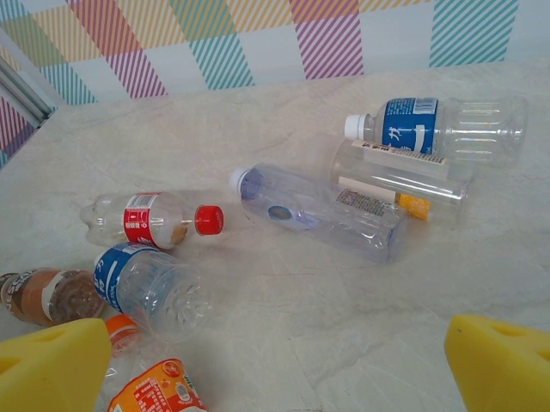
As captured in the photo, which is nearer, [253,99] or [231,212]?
[231,212]

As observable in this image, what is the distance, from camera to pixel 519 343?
71mm

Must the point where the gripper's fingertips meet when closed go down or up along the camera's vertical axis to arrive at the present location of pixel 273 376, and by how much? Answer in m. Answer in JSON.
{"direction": "down", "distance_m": 0.101}

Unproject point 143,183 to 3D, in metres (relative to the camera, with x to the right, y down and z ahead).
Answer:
(-0.175, -0.033, 0.464)

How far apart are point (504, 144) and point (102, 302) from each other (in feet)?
1.347

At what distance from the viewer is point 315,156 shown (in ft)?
1.105

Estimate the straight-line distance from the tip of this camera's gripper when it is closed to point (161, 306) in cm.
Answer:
20.2

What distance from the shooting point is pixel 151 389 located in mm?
235

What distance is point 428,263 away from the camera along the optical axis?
11.41 inches

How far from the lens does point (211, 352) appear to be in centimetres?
29.5

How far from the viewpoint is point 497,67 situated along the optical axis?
411mm

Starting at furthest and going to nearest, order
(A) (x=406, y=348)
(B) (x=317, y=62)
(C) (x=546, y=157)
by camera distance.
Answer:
1. (B) (x=317, y=62)
2. (C) (x=546, y=157)
3. (A) (x=406, y=348)

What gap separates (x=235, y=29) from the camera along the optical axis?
487mm

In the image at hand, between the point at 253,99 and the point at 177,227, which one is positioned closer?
the point at 177,227

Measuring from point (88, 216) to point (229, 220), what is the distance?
0.510ft

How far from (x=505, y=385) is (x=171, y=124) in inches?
21.23

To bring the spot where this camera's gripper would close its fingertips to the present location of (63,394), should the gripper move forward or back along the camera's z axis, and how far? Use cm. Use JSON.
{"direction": "back", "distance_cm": 1.8}

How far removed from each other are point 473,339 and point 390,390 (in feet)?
0.631

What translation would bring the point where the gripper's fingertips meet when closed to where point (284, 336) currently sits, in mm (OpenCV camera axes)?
(10, 75, 193)

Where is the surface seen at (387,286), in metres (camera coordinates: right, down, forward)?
(0.099, 0.068, 0.288)

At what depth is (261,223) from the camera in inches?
14.44

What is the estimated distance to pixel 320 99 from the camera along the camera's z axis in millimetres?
467

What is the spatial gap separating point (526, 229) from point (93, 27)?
0.648 meters

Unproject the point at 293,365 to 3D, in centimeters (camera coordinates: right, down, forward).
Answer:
(1.8, 12.7, 27.0)

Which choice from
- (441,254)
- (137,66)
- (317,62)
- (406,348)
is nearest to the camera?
(406,348)

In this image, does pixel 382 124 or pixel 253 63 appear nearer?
pixel 382 124

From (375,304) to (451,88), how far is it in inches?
11.53
